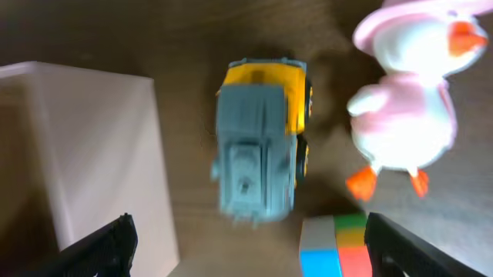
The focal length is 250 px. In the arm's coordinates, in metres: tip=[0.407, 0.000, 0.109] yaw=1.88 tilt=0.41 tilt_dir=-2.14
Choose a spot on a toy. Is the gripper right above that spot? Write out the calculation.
Toy: at (421, 35)
Spot straight below the gripper: (268, 188)
Offset right in the picture: about 0.075 m
Offset up in the picture: about 0.084 m
Picture right, in the arm's axes = (cos(yaw), sin(yaw)) = (cos(1.88), sin(1.88)) = (-0.304, 0.953)
Picture up, in the arm's axes = (-sin(yaw), cos(yaw)) = (-0.953, -0.304)
Move = offset right * picture right + offset up * picture up = 0.075 * (-0.304, 0.953) + 0.084 * (-0.953, -0.304) = (-0.103, 0.046) m
Goal = tip + move = (0.407, 0.000) + (-0.103, 0.046) = (0.304, 0.046) m
Length of the move = sqrt((-0.103)^2 + 0.046^2) = 0.113 m
Lined up (within 0.02 m)? 0.113 >= 0.02, so no
